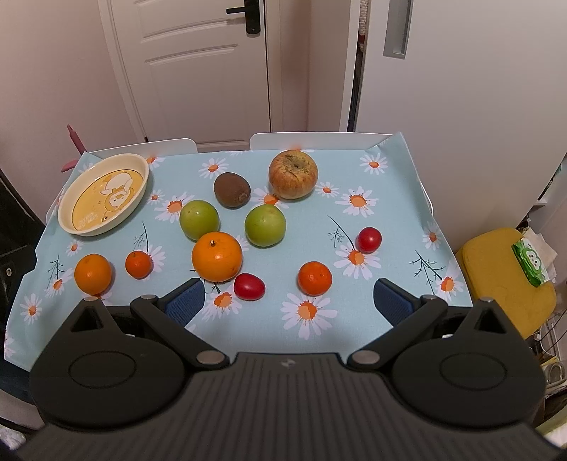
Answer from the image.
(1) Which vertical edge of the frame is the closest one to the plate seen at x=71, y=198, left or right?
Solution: Left
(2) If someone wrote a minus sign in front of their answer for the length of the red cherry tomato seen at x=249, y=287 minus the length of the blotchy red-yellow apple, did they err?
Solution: No
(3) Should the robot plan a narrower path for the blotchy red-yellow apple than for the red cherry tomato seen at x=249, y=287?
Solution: No
